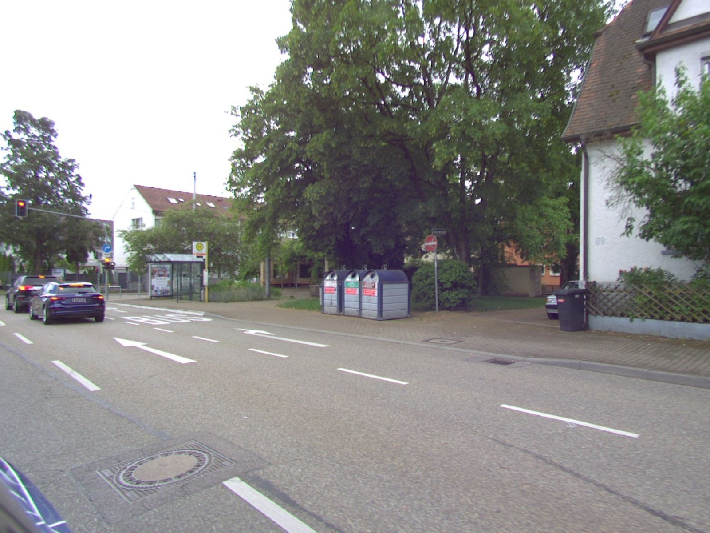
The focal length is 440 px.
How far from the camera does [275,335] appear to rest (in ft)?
43.4

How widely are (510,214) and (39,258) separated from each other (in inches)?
1843

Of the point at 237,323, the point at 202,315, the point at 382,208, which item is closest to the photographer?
the point at 237,323

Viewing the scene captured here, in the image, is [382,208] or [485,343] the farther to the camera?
[382,208]

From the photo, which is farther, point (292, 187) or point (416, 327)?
point (292, 187)

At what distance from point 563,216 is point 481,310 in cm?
1056

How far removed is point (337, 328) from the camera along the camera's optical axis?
1404 centimetres

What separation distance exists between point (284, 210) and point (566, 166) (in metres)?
13.2

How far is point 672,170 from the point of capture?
8.50 metres

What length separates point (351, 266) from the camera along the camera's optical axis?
80.5 feet

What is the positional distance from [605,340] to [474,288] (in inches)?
301

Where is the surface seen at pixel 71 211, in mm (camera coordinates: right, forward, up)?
(-27782, 44544, 5280)

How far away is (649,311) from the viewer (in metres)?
9.61

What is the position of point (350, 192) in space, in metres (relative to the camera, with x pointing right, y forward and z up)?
(-0.16, 18.14, 2.95)

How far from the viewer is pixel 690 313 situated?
8.77 meters

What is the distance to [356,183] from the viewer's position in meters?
18.5

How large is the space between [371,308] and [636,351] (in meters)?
8.27

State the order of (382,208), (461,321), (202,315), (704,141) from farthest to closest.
(382,208)
(202,315)
(461,321)
(704,141)

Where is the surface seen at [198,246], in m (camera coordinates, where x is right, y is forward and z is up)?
(-10.17, 29.26, 1.28)

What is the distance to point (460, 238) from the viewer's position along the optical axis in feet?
62.1

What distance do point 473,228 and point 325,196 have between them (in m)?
6.37

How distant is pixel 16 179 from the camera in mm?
45147

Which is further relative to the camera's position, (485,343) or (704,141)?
(485,343)
